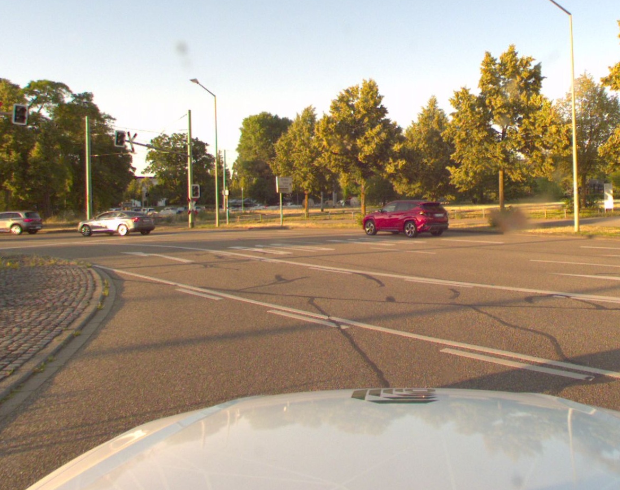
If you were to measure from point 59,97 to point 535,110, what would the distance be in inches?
1695

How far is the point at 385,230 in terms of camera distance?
23.9m

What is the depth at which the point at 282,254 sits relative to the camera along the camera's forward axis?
51.8ft

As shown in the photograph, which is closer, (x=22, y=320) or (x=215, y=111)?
(x=22, y=320)

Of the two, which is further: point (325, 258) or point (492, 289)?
point (325, 258)

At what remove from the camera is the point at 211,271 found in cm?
1220

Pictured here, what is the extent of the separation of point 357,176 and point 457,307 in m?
26.8

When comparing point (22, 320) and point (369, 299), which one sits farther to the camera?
point (369, 299)

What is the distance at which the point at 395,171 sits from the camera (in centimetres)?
3125

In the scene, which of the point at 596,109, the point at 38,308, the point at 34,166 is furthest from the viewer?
the point at 34,166

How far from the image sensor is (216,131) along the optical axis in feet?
126

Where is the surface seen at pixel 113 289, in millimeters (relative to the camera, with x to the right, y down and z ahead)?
(-3375, 747, 9924)

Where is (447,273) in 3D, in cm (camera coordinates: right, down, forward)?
(294, 60, 1055)

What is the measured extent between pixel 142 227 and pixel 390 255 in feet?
64.7

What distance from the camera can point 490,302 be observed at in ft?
24.6

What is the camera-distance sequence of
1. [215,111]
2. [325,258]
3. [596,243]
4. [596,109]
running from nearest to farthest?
[325,258] < [596,243] < [596,109] < [215,111]

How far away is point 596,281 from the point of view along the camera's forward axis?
348 inches

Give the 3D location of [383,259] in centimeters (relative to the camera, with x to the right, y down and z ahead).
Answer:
(203, 37, 1366)

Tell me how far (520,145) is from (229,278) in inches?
721

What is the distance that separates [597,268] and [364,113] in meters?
23.1

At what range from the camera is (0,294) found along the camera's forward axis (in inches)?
372

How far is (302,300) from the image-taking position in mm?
8218

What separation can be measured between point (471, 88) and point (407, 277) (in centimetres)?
1684
